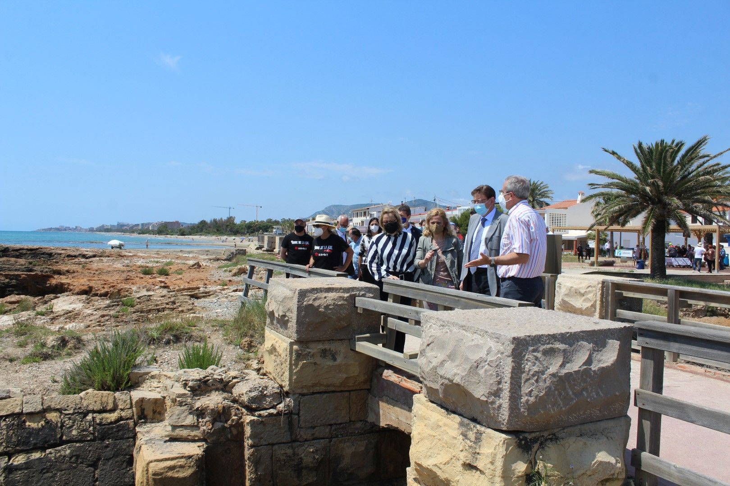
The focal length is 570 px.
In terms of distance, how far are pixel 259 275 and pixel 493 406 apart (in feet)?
48.2

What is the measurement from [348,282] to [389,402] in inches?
43.4

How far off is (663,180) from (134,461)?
829 inches

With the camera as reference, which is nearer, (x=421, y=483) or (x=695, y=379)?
(x=421, y=483)

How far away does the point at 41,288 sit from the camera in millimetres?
15180

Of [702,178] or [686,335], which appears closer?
[686,335]

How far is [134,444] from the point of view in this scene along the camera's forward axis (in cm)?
525

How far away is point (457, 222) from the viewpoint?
166 feet

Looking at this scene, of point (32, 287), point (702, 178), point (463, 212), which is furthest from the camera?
point (463, 212)

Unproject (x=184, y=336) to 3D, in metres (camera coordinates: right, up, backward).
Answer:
(-2.35, -1.22, -7.45)

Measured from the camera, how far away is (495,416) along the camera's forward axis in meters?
2.69

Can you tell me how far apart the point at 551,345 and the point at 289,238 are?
6214 mm

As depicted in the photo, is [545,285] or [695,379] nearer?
[695,379]

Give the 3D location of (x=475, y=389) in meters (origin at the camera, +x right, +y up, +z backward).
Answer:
(0.53, -0.70, -2.75)

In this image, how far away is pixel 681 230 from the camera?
26.0m

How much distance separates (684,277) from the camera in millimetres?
21453

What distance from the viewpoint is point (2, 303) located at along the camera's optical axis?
11.7 meters

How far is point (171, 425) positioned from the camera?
200 inches

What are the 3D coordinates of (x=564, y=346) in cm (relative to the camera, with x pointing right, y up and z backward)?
(92, -48, -265)

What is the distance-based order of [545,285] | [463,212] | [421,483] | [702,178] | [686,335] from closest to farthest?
[686,335]
[421,483]
[545,285]
[702,178]
[463,212]

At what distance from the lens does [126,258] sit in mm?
40219

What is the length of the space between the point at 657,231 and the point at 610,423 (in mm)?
21378

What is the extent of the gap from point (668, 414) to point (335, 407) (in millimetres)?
3052
